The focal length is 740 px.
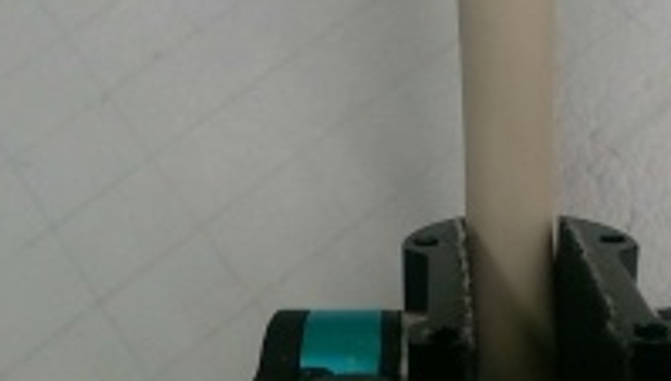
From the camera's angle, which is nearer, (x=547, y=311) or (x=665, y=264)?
(x=547, y=311)

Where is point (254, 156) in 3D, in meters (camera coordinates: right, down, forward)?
(-0.016, -0.006, 0.151)

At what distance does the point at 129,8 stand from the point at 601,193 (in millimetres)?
110

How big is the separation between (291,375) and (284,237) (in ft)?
0.21

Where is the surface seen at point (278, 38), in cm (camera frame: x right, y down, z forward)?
(-1.1, -3.2, 16.1)

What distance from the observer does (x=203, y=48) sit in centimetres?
16.4

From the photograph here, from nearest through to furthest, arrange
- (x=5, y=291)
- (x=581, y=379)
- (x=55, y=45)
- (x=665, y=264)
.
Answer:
(x=581, y=379) → (x=665, y=264) → (x=5, y=291) → (x=55, y=45)

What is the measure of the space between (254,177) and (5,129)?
5.7 cm

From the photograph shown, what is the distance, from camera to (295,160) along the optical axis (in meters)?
0.15

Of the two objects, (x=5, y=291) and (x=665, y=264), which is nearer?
(x=665, y=264)

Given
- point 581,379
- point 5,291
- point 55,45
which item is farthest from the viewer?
point 55,45

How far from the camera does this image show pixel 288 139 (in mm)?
151

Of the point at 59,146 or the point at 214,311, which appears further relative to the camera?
the point at 59,146

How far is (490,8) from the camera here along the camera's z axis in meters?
0.09

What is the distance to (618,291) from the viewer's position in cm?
7.7

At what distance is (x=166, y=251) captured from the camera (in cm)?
14.6

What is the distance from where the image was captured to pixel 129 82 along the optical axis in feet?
0.54

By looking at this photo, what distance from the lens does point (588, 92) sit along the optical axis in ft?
0.46

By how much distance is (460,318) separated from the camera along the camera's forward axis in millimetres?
76

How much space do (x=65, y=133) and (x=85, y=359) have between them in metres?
0.05

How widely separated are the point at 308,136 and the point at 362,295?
0.04 m

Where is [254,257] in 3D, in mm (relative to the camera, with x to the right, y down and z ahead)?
(-15, 13, 142)

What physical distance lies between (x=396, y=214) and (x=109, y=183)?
5.9 centimetres
